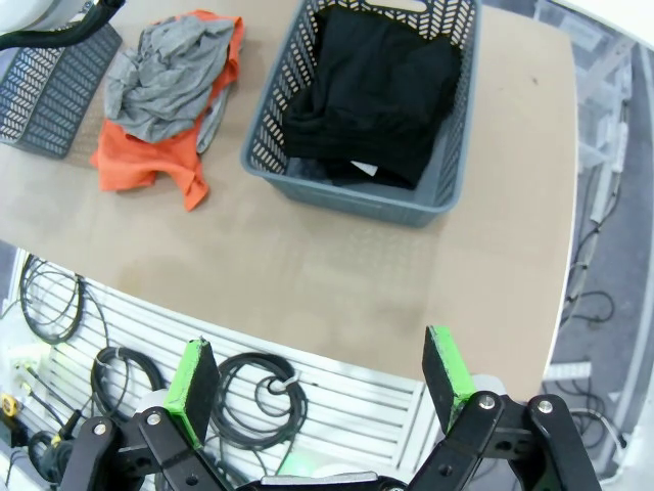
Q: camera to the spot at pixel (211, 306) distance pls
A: ~48.5cm
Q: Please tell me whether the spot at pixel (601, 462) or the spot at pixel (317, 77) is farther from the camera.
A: the spot at pixel (601, 462)
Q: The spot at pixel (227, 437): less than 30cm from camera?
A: no
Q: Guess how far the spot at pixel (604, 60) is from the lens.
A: ~65.5cm
